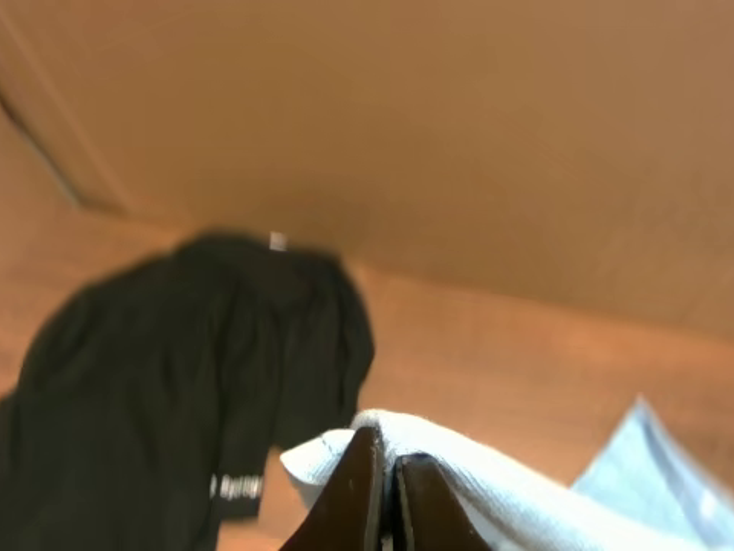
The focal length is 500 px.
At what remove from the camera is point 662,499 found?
0.523 metres

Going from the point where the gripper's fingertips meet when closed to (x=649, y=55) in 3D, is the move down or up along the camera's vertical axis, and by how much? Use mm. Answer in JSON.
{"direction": "up", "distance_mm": 216}

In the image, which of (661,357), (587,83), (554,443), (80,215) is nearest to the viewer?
(587,83)

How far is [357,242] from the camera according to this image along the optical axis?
69.2 cm

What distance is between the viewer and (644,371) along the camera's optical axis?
2.040 ft

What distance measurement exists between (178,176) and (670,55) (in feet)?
1.891

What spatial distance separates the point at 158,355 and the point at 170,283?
11.0cm

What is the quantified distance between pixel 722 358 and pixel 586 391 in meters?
0.205

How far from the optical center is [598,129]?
1.510 ft

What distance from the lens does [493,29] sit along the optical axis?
411 mm

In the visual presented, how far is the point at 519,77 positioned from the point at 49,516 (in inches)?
23.85

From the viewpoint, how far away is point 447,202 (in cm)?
58.5

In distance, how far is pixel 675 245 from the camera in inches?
21.56

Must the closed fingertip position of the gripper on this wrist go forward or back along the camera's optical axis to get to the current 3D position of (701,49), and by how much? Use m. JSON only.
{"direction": "forward", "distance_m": 0.289}

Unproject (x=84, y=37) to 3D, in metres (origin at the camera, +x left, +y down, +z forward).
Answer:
(0.292, -0.247, 0.526)

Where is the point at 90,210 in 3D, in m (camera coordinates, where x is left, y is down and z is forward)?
(0.426, -0.101, 0.786)

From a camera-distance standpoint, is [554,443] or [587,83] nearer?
[587,83]

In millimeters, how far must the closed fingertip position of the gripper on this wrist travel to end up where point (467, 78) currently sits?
427

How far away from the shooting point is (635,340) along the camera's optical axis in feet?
2.138

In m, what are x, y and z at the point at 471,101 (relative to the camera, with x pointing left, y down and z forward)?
(-0.101, -0.166, 0.470)

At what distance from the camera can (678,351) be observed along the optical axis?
0.642m

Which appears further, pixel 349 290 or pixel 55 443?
pixel 349 290

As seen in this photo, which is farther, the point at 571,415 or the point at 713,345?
the point at 713,345

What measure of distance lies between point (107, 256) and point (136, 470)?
342mm

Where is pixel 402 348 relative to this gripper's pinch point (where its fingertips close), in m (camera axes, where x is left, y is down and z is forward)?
(-0.043, 0.060, 0.547)

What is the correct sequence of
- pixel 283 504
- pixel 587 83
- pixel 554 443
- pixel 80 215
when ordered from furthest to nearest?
pixel 80 215, pixel 554 443, pixel 283 504, pixel 587 83

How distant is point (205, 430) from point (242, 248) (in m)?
0.273
